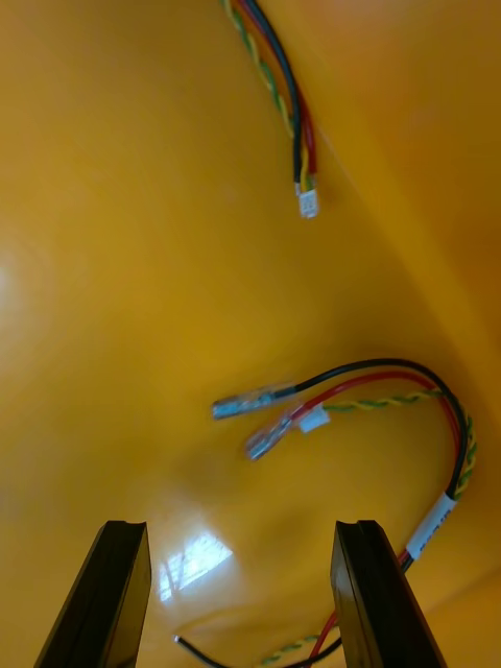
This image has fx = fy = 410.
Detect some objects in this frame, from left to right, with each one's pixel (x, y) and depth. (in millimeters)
1. wire harness: [280, 653]; 144 mm
2. wire harness: [299, 125]; 95 mm
3. wire harness: [462, 429]; 122 mm

